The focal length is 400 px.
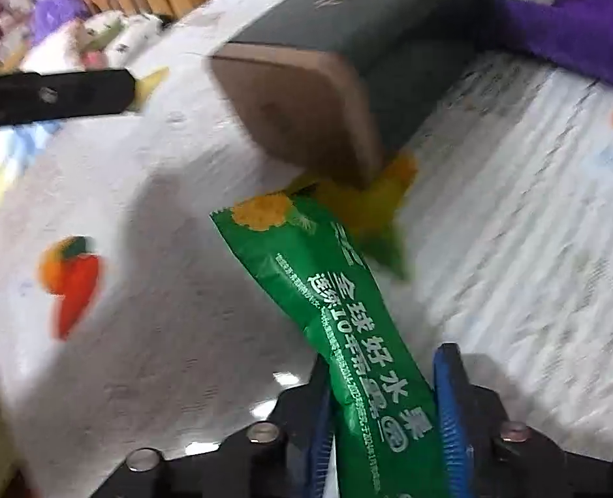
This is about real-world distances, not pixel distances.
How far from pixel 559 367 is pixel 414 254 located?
6.6 centimetres

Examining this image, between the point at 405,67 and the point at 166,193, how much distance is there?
0.141 metres

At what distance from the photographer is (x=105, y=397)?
0.523 ft

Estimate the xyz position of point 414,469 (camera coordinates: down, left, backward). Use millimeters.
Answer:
(56, -25, -89)

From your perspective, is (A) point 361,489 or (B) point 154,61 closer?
(A) point 361,489

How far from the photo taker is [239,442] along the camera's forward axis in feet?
0.249

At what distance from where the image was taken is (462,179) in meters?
0.154

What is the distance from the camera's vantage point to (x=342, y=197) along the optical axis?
169mm

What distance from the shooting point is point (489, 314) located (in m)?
0.122

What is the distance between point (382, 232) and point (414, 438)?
0.082 meters

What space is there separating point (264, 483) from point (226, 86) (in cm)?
15.6

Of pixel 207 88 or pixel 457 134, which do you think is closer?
pixel 457 134

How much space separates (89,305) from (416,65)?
0.197 metres

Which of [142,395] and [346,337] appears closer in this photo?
[346,337]

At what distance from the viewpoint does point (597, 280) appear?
4.42 inches

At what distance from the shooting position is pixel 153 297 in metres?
0.178

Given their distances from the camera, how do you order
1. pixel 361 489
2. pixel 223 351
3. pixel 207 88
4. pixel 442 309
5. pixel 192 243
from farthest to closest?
pixel 207 88
pixel 192 243
pixel 223 351
pixel 442 309
pixel 361 489

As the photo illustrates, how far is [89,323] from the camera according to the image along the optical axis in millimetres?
186

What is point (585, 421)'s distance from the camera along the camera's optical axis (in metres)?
0.091

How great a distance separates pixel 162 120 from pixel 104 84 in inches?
5.29

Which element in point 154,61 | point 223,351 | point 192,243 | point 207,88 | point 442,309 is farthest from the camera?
point 154,61

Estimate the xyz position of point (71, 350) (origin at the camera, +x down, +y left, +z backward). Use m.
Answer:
(0.051, 0.127, -0.182)

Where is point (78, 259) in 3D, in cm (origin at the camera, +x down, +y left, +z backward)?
(0.6, 14.0, -21.7)
